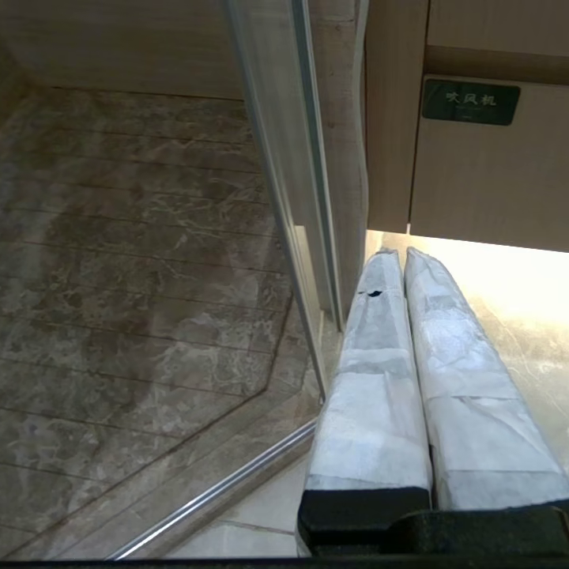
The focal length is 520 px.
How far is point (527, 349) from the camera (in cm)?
82.3
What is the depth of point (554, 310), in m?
0.86
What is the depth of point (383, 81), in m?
0.51
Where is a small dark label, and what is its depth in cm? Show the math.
Position in the image: (459, 101)
Edges: (423, 98), (515, 106)
Apparent span = √((515 − 423)² + (106 − 98)²) = 92 px
Actual span ≈ 9.2 cm
Distance = focal length × actual span / apparent span = 520 × 9.2 / 92 = 52.0 cm
